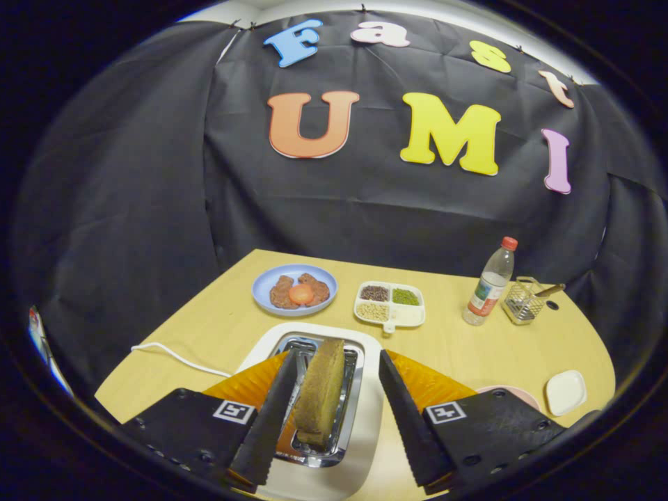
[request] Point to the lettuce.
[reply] Not in this picture.
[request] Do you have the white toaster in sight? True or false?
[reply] True.
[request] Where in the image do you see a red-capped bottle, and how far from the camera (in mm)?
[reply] (492, 282), 371 mm
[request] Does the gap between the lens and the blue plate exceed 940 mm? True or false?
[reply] False.
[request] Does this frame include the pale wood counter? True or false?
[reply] True.
